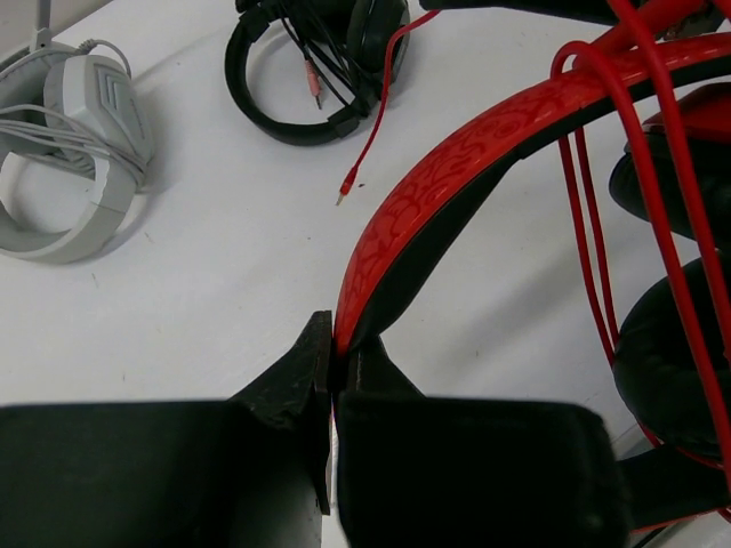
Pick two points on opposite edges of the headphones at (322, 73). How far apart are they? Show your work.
Actual size: about 15.2 cm
Endpoints: (225, 73), (383, 73)
Size in pixels = 383 - 225 = 158 px
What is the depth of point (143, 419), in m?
0.034
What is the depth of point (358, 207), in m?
0.415
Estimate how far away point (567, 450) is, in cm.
3.2
